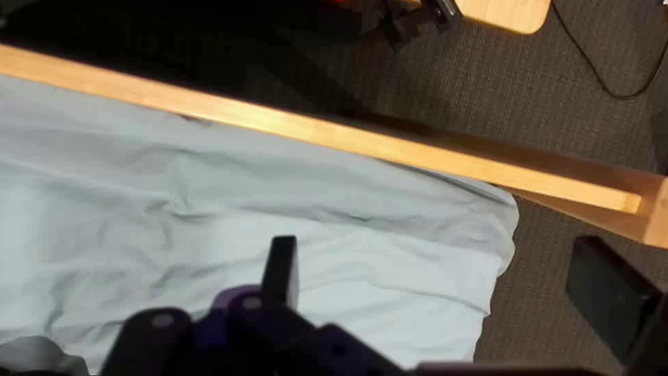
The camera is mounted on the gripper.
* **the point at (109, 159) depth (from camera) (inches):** 21.2
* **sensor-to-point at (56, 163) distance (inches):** 20.8
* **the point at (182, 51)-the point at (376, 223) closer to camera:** point at (376, 223)
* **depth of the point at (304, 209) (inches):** 23.2
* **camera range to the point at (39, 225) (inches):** 21.1
